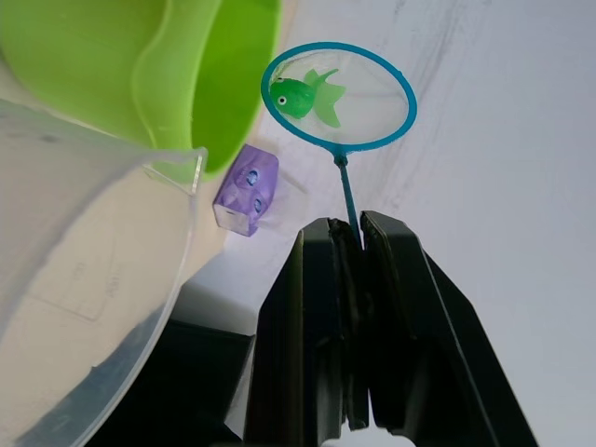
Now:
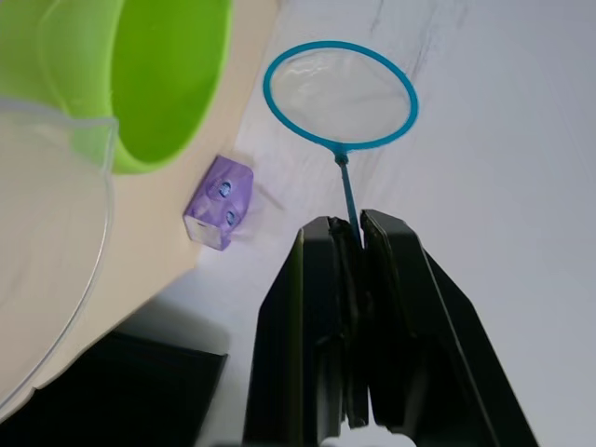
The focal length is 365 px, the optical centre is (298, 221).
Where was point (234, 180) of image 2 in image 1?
[260, 168]
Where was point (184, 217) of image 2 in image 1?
[214, 205]
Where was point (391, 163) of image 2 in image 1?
[416, 147]
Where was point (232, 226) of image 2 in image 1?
[259, 213]
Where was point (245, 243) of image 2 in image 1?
[271, 229]
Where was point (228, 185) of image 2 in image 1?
[255, 174]
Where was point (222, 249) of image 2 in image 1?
[249, 235]
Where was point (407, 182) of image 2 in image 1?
[432, 165]
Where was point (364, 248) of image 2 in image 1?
on the gripper
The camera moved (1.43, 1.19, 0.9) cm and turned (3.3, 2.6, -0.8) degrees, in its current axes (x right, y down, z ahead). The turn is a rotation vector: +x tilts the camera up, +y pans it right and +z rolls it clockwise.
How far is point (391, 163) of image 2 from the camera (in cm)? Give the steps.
In image 1: (416, 147)
Lens distortion: small
Without the rotation = (416, 147) rotated by (-3.3, -2.6, 0.8) degrees = (398, 171)
Shift in y = 171 - 163 = 8 px, too small to triangulate
Depth by eye ≈ 59.8 cm
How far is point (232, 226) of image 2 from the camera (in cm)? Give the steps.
In image 1: (259, 213)
Lens distortion: small
Without the rotation = (259, 213) rotated by (-3.3, -2.6, 0.8) degrees = (242, 233)
Shift in x = 242 - 232 = 10 px
Pixels from centre = 242 - 298 = -56 px
Depth = (focal length × move right - pixels from centre × move ahead) / shift = (365 × 1.43 - (-56) × 0.9) / 10 = (521.95 - (-50.4)) / 10 = 572.35 / 10 = 57.2 cm
